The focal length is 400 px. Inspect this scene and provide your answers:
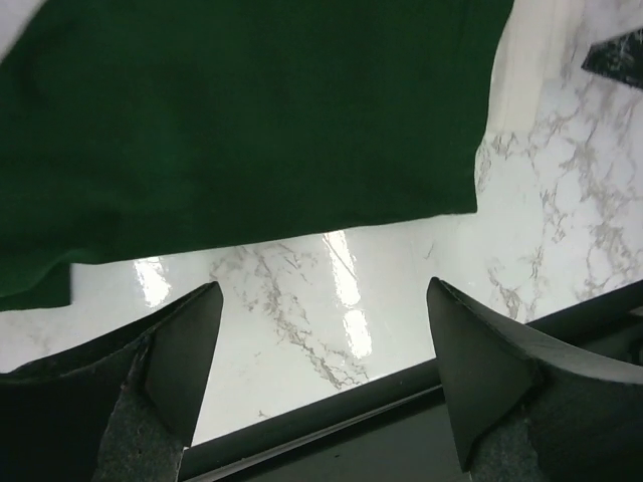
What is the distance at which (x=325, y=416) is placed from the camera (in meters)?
0.271

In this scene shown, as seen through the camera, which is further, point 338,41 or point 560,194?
point 560,194

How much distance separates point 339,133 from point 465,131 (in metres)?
0.085

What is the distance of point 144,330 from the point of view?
0.095 metres

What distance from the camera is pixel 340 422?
275 millimetres

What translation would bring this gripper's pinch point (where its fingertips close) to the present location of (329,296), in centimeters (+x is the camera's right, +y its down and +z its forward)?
(0.3, 1.7, 10.8)

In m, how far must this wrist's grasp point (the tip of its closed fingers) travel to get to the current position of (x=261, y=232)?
0.099

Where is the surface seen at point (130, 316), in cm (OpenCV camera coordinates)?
(-11.5, 4.3, 22.8)

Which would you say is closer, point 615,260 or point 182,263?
point 182,263

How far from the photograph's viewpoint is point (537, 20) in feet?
0.739

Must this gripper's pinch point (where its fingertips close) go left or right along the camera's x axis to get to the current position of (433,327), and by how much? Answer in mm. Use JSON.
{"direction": "right", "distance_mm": 41}

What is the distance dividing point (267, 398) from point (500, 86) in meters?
0.245

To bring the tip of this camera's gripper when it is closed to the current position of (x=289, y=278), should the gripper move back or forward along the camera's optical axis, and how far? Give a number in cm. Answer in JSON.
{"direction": "forward", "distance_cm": 10.0}

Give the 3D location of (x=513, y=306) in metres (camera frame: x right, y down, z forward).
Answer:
(0.141, 0.049, 0.297)

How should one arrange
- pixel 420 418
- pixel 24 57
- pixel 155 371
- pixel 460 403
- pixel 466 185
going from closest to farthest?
pixel 155 371, pixel 460 403, pixel 24 57, pixel 466 185, pixel 420 418

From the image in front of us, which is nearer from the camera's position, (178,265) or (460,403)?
(460,403)

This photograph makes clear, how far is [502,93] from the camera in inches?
9.35

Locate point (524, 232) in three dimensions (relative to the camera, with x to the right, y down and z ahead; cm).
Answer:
(14.6, -0.7, 28.9)

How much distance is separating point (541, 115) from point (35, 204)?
322mm

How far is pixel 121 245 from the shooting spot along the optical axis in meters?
0.218

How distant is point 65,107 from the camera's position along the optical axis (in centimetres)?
20.3

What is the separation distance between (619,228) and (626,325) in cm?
8.6

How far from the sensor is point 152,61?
0.682 feet

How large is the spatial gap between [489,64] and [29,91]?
253 millimetres

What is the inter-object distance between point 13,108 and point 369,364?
253 mm

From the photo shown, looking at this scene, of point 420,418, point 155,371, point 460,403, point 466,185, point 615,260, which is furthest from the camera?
point 615,260

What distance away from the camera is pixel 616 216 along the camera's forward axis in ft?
1.014
